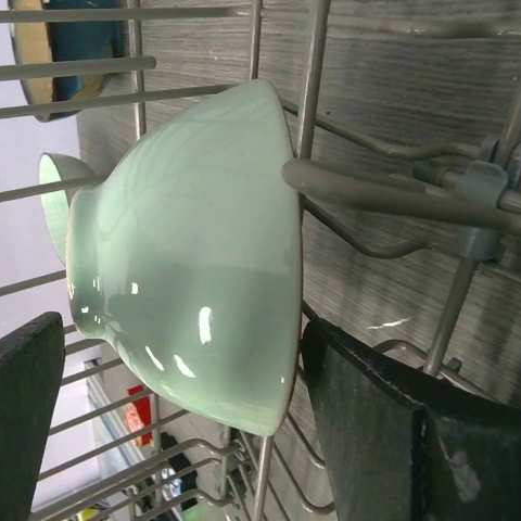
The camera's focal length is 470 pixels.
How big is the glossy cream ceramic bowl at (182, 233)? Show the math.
Actual size ≈ 8.4 cm
Edges: (180, 113), (187, 409)
Size in pixels = √((187 - 180)² + (409 - 113)²) = 296 px
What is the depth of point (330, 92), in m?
0.20
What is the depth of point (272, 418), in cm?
12.5
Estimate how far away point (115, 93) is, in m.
0.41
